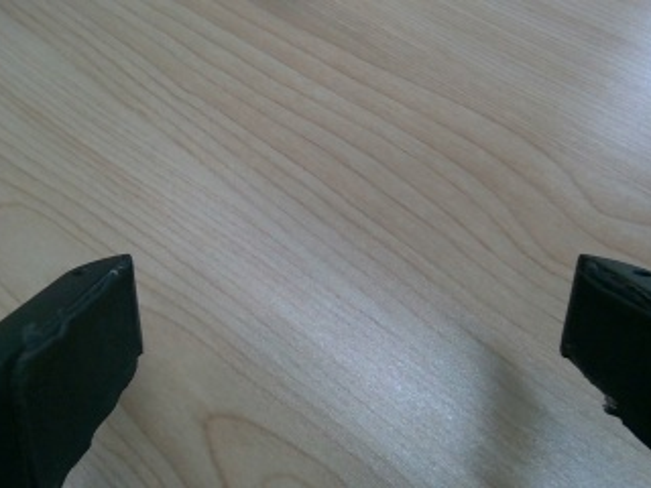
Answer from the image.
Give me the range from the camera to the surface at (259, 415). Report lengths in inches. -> 4.3
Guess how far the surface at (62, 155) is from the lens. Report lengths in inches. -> 5.9
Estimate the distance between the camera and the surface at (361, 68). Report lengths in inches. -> 6.8
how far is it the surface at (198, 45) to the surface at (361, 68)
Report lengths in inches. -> 2.7
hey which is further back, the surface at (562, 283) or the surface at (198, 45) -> surface at (198, 45)
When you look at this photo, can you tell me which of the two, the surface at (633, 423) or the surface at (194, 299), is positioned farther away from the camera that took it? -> surface at (194, 299)
